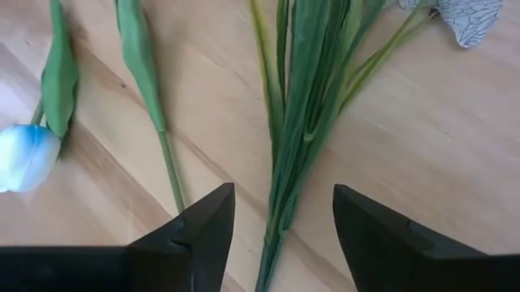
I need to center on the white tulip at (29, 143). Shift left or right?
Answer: That's left.
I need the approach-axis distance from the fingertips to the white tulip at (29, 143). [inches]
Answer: About 2.4 in, forward only.
